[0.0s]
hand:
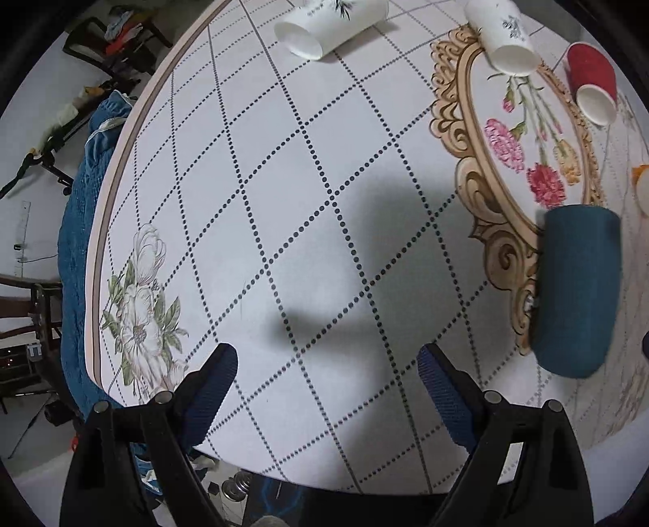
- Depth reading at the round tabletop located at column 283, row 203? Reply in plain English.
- The round tabletop located at column 283, row 203 lies at roughly 16.5 cm from the camera.
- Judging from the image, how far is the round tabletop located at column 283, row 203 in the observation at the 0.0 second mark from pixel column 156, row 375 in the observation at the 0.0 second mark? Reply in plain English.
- From the round tabletop located at column 283, row 203 in the observation at the 0.0 second mark to pixel column 156, row 375 in the observation at the 0.0 second mark it is 19.5 cm.
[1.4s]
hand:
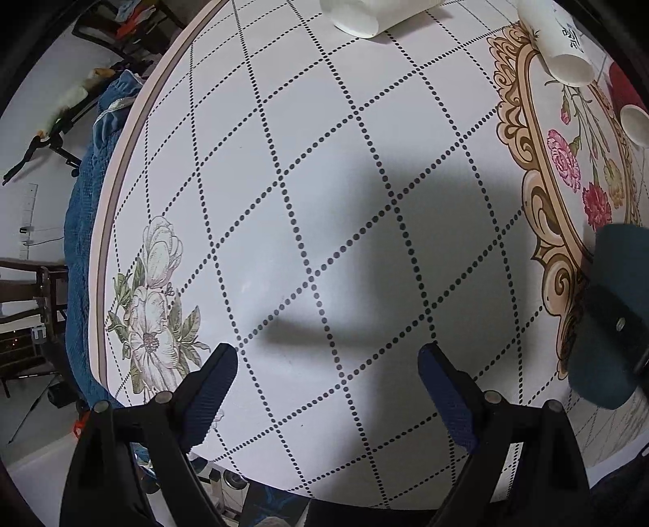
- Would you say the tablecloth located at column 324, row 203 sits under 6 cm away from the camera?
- no
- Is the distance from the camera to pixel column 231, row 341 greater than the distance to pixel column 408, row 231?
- yes
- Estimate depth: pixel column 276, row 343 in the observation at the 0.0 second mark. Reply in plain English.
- The image puts pixel column 276, row 343 in the observation at the 0.0 second mark at a depth of 16.5 cm.
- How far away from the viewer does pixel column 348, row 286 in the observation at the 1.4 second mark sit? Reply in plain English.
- The z-distance from the camera to pixel column 348, row 286 in the observation at the 1.4 second mark is 13.8 cm.
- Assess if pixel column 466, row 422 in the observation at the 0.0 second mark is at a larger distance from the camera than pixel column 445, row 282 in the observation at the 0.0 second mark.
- no
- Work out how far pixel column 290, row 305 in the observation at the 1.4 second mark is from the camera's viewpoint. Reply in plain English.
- Pixel column 290, row 305 in the observation at the 1.4 second mark sits 14.4 cm from the camera.
